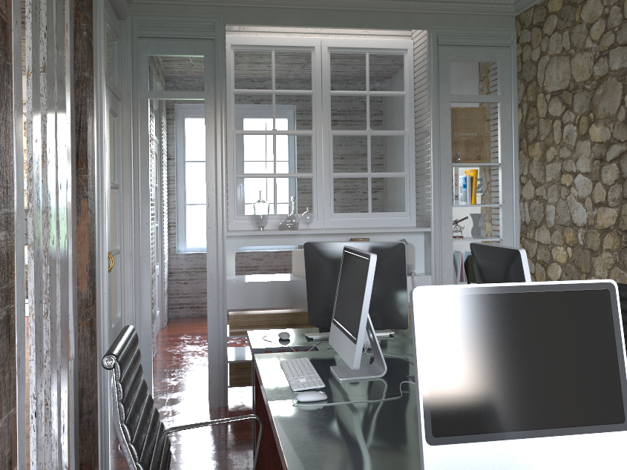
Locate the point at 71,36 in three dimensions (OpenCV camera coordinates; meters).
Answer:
(-1.03, -0.84, 2.75)

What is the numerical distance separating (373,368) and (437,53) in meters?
2.92

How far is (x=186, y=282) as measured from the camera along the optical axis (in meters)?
8.27

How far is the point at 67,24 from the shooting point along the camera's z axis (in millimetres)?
2705

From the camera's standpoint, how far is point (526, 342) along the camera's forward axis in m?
1.44

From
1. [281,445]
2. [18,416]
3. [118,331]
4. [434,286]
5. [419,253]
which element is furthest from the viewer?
[419,253]

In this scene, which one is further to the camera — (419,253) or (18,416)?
(419,253)

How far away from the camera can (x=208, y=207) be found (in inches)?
179

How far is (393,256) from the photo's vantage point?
9.87ft

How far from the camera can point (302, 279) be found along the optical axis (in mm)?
4684

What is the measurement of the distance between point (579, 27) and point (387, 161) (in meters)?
1.70

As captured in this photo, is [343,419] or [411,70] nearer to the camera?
[343,419]

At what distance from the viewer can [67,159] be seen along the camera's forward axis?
2733mm

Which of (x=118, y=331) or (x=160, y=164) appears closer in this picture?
(x=118, y=331)

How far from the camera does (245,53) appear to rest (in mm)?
4892

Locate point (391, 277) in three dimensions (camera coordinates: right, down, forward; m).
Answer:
(0.36, 0.19, 3.03)

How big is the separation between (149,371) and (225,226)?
1.11m

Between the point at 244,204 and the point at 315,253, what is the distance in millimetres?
1936

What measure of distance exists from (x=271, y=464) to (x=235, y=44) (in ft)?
10.2

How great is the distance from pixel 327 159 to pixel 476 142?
1.14 m

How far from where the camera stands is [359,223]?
5061mm

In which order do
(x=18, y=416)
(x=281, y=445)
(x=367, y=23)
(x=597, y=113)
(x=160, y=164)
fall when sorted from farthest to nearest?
1. (x=160, y=164)
2. (x=367, y=23)
3. (x=597, y=113)
4. (x=18, y=416)
5. (x=281, y=445)

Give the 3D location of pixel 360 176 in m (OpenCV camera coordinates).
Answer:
(0.36, -0.46, 5.05)
